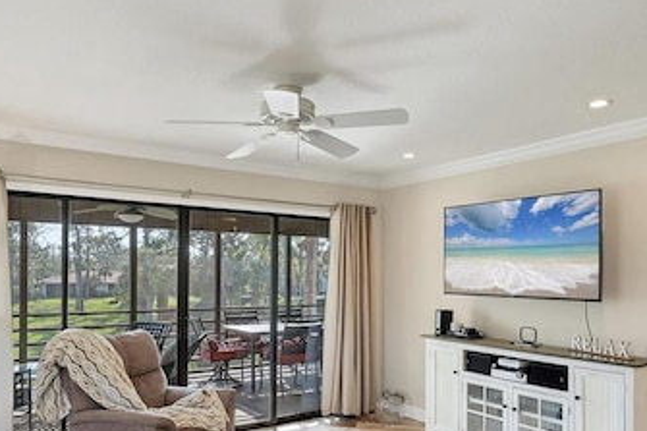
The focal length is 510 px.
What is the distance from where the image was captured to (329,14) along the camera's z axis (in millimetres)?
2055

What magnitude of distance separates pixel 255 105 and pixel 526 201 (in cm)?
211

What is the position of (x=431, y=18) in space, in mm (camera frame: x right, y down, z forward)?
(423, -762, 2108)

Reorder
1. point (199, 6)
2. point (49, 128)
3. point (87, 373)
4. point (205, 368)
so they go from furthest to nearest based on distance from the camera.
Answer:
1. point (205, 368)
2. point (49, 128)
3. point (87, 373)
4. point (199, 6)

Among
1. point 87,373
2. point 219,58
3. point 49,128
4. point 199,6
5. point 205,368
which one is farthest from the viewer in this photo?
point 205,368

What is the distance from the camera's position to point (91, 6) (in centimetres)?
201

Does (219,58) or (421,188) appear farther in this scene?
(421,188)

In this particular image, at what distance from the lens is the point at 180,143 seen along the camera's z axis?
3.98 meters

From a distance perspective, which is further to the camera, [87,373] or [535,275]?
[535,275]

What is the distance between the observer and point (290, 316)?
491 cm

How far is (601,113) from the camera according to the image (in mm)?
3262

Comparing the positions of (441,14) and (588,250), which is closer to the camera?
(441,14)

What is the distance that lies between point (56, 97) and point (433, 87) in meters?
2.12

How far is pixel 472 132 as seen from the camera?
12.2 feet

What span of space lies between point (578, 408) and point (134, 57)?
3266 millimetres

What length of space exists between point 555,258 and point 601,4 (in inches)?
79.7

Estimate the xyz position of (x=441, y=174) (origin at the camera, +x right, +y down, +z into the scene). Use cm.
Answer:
(109, -35, 481)

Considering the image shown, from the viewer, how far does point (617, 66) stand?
2571mm

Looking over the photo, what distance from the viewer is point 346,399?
4.80 m

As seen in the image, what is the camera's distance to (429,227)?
490 cm

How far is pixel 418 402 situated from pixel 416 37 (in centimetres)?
367

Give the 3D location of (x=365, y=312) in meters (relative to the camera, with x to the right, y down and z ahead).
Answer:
(0.42, 1.00, 5.06)

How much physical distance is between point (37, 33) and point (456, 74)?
1933mm
